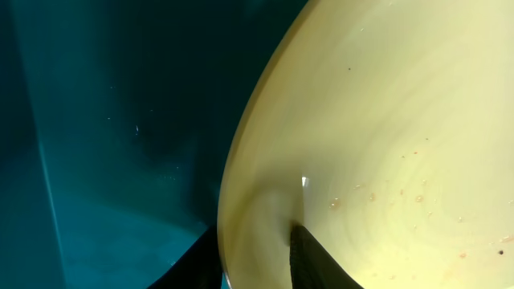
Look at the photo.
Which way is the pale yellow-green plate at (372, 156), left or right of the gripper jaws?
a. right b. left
a. right

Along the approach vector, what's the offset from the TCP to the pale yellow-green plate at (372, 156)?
0.8cm

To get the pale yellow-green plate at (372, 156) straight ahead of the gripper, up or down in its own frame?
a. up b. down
a. up

